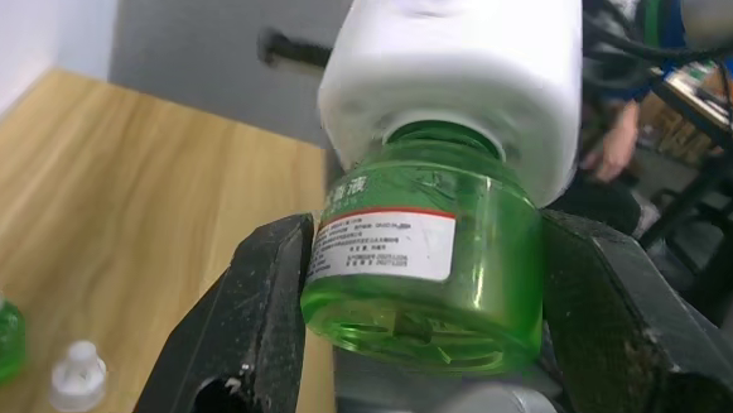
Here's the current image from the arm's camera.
Does the green liquid bottle at column 424, row 281 fit in 0.09 meters of space side to side? Answer in JSON.
Answer: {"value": true}
When you look at this picture and think about how far things are from the camera, which would you say is nearer, the small white cap at column 80, row 375 or the green liquid bottle at column 424, row 281? Answer in JSON.
Answer: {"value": "green liquid bottle"}
